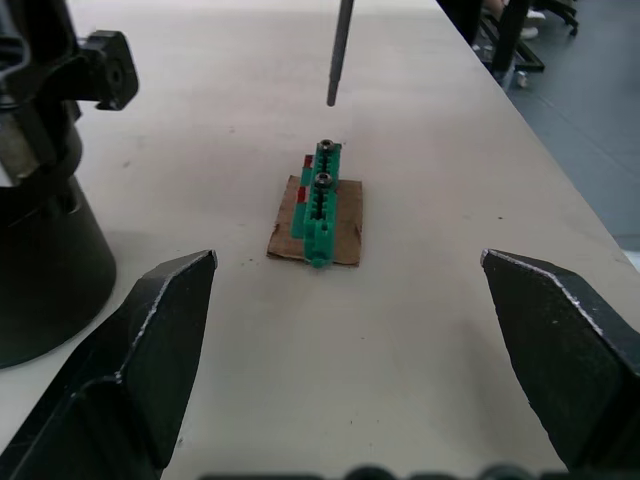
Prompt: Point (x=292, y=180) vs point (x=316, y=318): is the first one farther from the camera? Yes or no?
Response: yes

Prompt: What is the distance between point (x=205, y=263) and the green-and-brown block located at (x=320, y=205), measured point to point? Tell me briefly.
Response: Point (x=205, y=263) and the green-and-brown block located at (x=320, y=205) are 4.6 cm apart.

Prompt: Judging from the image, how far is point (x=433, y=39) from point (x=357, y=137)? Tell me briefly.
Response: A straight line from point (x=433, y=39) to point (x=357, y=137) would be 15.1 cm long.

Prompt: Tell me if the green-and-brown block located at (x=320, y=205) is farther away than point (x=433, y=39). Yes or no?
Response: no

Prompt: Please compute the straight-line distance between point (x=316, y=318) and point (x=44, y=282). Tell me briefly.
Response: The 3D distance between point (x=316, y=318) and point (x=44, y=282) comes to 6.5 cm.

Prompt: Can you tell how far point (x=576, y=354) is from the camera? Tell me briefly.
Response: Looking through the camera, point (x=576, y=354) is about 6.6 cm away.

